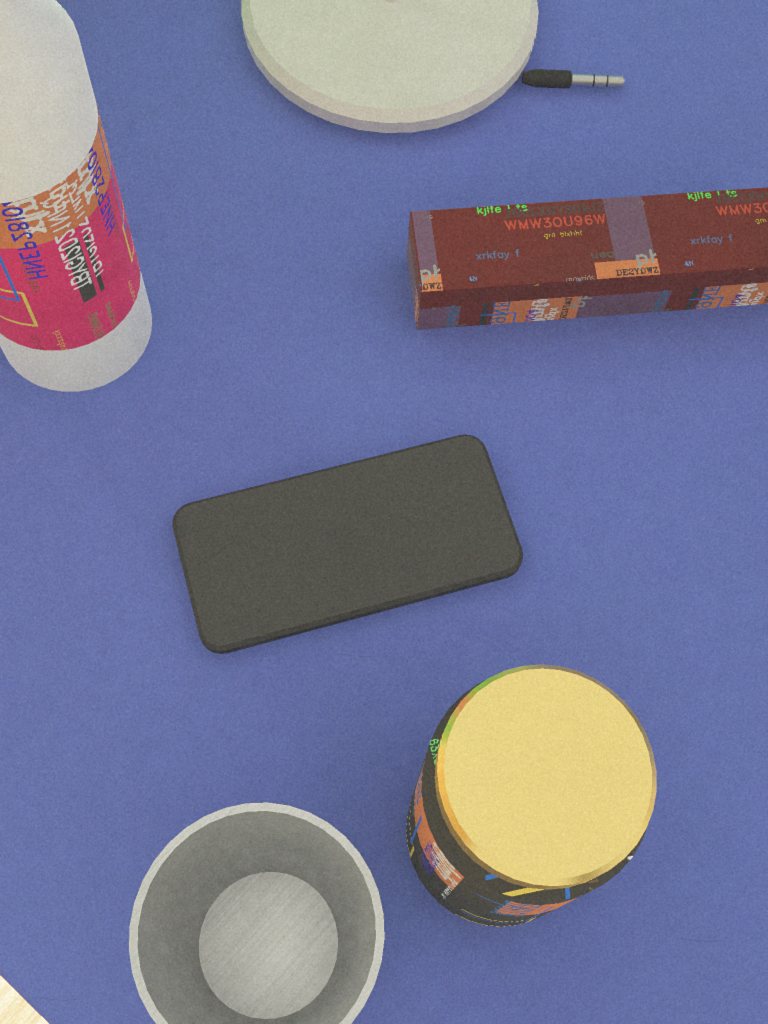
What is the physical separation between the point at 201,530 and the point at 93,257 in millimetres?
132

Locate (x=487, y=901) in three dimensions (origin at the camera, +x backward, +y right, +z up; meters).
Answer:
(-0.429, 0.036, -0.137)

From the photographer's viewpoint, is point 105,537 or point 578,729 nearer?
point 578,729

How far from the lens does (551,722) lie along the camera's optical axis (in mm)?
399

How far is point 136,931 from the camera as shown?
1.412 feet

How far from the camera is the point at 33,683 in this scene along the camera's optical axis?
0.544 m

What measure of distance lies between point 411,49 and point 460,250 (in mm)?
146

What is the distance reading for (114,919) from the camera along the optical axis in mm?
507

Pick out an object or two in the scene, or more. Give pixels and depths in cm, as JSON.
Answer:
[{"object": "jar", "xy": [529, 795], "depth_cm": 39.0}, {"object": "plug", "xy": [568, 79], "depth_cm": 67.5}]

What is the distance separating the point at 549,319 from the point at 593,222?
0.053 metres

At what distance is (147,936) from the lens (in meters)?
0.440

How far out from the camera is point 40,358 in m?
0.571

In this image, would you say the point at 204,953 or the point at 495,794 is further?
the point at 204,953

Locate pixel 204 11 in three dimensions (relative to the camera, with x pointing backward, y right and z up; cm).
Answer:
(-69.6, -10.2, 28.5)

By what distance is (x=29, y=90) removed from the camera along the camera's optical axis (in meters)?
0.426

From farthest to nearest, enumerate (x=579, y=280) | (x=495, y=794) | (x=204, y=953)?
(x=579, y=280) → (x=204, y=953) → (x=495, y=794)

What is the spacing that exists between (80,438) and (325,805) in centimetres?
21.2

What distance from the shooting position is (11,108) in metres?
0.426
